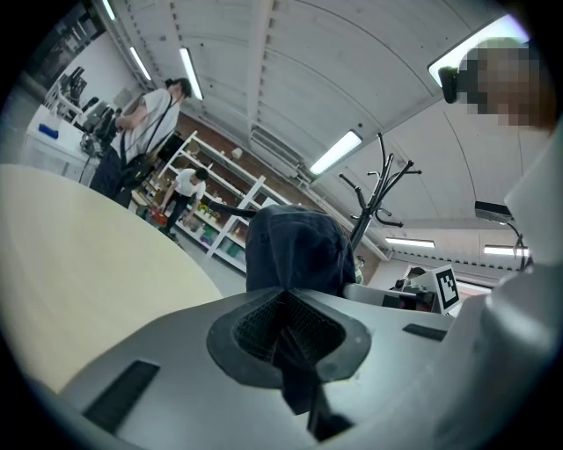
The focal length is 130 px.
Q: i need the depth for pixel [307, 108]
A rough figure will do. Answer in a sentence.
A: The estimated depth of pixel [307, 108] from the camera is 163 cm.
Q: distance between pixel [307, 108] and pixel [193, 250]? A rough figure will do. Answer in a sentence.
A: The distance separating pixel [307, 108] and pixel [193, 250] is roughly 309 cm.
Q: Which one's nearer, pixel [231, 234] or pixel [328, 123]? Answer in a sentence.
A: From the camera's viewpoint, the closer of pixel [231, 234] and pixel [328, 123] is pixel [328, 123].
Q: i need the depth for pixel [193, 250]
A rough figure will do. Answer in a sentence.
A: Pixel [193, 250] appears at a camera distance of 219 cm.
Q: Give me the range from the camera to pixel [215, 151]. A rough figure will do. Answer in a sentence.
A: As far as I can tell, pixel [215, 151] is 246 cm from the camera.
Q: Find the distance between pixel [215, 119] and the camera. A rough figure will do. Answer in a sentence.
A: Pixel [215, 119] lies at roughly 300 cm from the camera.
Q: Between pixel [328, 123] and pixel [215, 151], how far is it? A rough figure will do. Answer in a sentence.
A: The distance from pixel [215, 151] to pixel [328, 123] is 228 cm.
